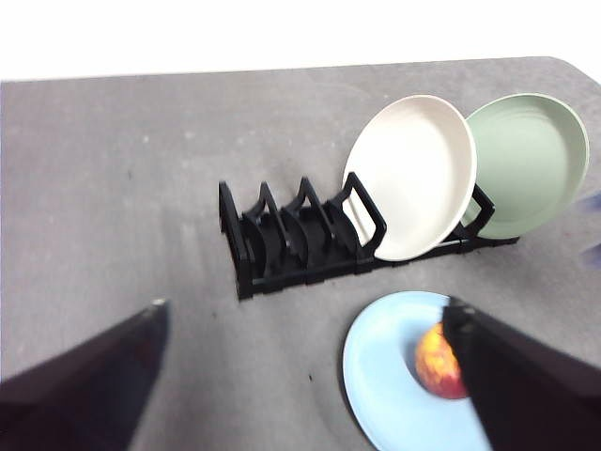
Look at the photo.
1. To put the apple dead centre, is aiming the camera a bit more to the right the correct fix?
Yes.
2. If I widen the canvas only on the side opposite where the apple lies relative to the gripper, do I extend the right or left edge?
Left.
